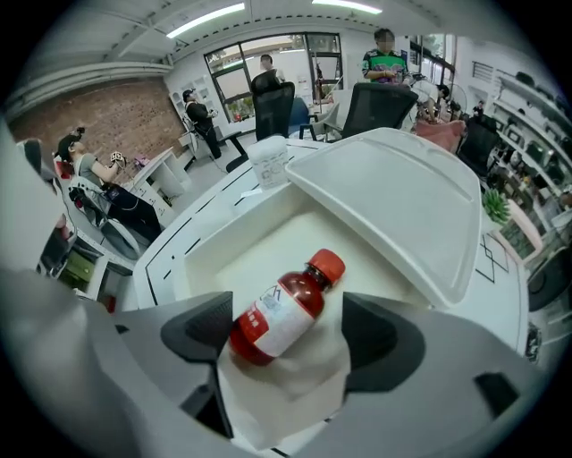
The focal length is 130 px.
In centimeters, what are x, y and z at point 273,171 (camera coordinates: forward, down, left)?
(24.1, -10.3, 2.4)

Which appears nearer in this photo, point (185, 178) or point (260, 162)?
point (260, 162)

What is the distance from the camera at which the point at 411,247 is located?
7.3 cm

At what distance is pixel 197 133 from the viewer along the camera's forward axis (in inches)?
78.77

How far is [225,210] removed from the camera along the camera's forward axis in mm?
252

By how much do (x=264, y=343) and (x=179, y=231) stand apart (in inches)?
11.19

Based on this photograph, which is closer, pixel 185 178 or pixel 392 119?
pixel 392 119

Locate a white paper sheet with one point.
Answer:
(286,385)

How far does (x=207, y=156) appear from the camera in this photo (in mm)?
2883

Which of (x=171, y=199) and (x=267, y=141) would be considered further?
(x=171, y=199)

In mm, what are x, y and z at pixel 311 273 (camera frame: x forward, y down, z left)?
(105, 38, -21)

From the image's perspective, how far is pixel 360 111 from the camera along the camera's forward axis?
2.004 feet

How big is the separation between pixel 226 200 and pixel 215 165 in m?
2.789

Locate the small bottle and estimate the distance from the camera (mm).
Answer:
(281, 309), 85 mm

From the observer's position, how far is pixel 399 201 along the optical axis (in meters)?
0.097

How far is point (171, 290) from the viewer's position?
168 mm

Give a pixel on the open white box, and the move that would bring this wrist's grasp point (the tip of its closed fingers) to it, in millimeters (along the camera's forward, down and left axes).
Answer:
(222, 246), offset (44, -30, 68)

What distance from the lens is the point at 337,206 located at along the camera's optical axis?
0.330 ft

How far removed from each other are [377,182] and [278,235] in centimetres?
12.9

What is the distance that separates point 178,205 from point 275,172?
7.716ft
